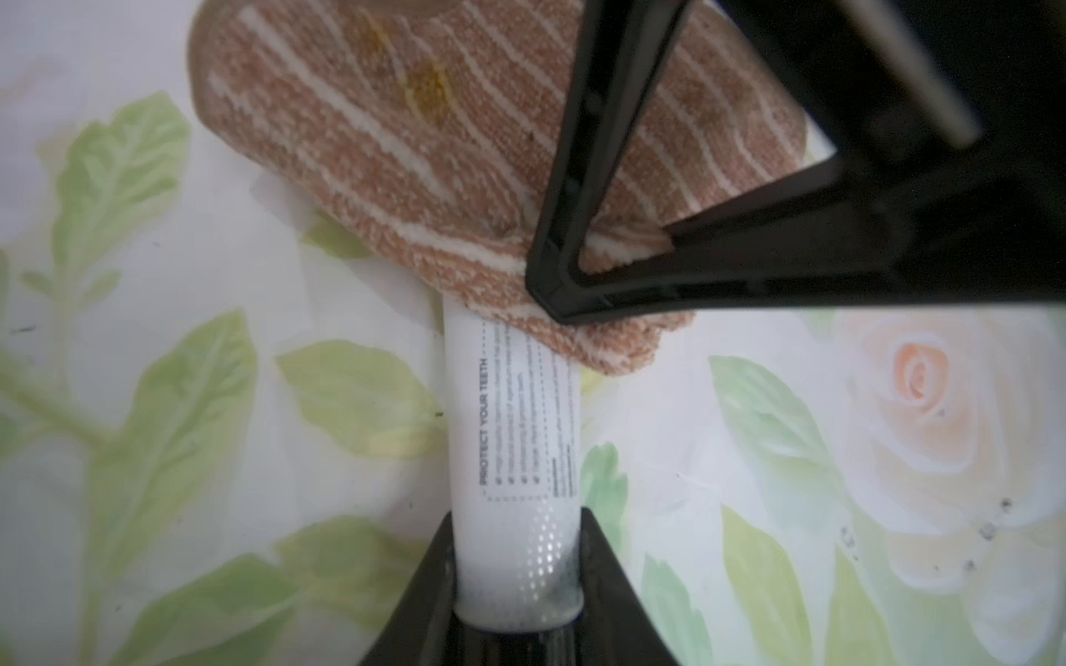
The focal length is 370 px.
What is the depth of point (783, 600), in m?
0.110
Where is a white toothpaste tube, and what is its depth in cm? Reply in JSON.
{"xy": [512, 382], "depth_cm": 9.0}
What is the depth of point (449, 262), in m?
0.087
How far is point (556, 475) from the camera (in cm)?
8.4
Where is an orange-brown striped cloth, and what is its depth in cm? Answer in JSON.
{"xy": [401, 109], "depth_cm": 9.6}
